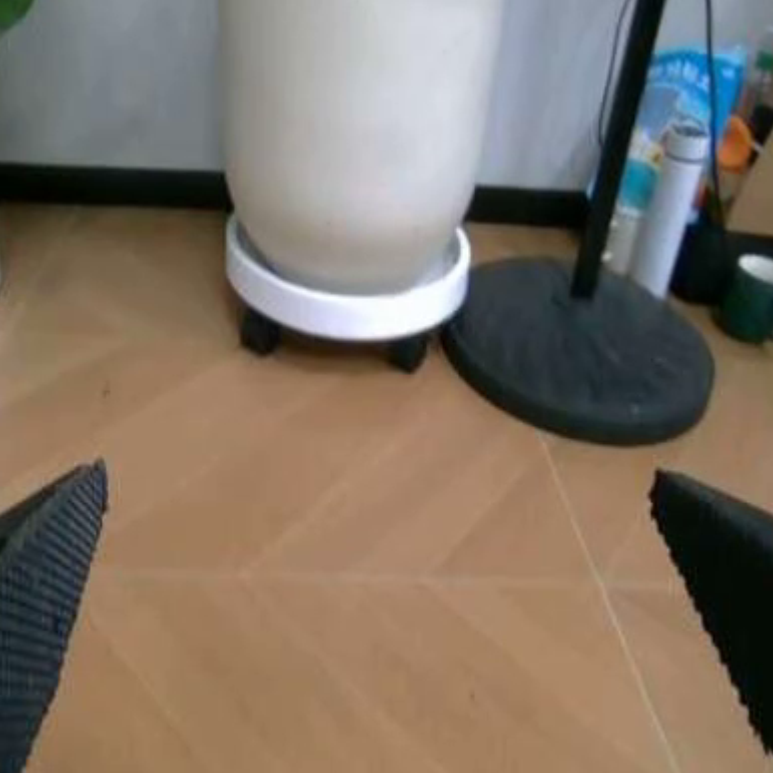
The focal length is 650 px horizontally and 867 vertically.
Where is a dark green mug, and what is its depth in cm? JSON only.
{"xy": [757, 305], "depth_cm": 108.1}
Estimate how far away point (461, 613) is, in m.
0.702
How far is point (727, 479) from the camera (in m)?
0.876
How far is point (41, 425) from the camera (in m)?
0.877
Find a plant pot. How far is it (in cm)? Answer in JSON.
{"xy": [357, 89], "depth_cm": 78.0}
